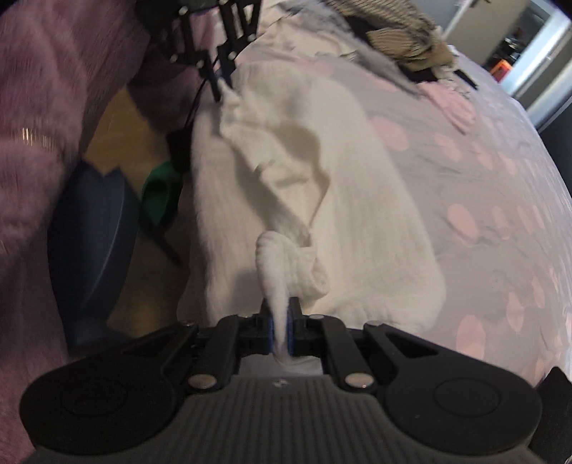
> From this vantage point, how far off is the pink-dotted bedspread at 500,185 in millimeters? Number only.
436
> Is it the point at 427,183 or the point at 460,307 that's farther from the camera?
point at 427,183
> Which lies at a shorter distance from the camera: the point at 265,332 or the point at 407,79?
point at 265,332
> Say the depth of the point at 359,60. (Unit: millimeters) Number only.
455
> What's the range from the camera to the point at 300,287 in millimeters? Number only.
149
> Depth of the point at 274,423 from the viewer in millimeters? Number only.
43
